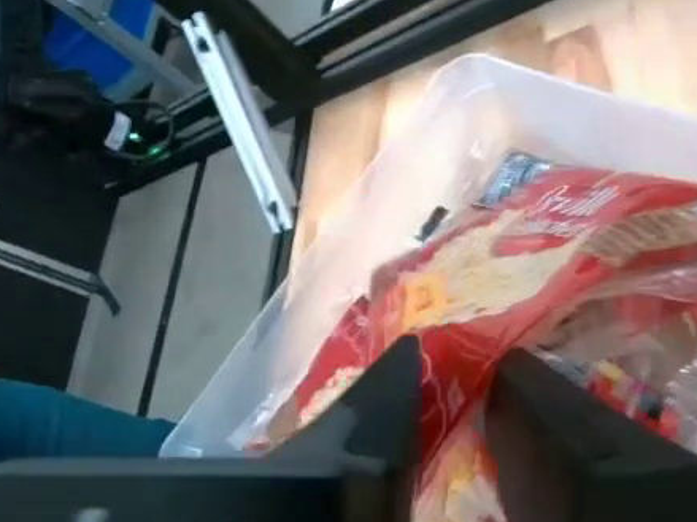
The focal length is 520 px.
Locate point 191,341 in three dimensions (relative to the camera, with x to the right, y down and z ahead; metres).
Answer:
(-0.545, 0.285, 1.853)

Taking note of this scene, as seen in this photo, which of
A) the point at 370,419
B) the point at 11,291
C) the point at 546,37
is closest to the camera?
the point at 370,419

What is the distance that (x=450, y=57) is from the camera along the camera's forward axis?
1.096 ft

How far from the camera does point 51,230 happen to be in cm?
236.4

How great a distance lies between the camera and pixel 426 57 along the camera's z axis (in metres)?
0.35

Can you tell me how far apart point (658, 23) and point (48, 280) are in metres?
2.51

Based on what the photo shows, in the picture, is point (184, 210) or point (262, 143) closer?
point (262, 143)

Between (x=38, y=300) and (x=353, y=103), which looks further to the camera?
(x=38, y=300)

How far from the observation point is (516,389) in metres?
0.08

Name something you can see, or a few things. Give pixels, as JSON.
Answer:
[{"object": "basket", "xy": [526, 91]}]

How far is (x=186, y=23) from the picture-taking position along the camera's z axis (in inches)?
13.44

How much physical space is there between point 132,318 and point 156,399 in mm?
471

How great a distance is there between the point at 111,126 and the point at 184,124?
68 mm

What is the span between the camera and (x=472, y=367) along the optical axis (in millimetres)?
94

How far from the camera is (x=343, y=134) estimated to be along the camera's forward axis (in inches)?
14.76

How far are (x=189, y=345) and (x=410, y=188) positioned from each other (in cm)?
168.9

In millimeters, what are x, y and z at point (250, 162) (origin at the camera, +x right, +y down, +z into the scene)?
(-67, -68, 366)

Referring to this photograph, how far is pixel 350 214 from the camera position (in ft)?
1.03
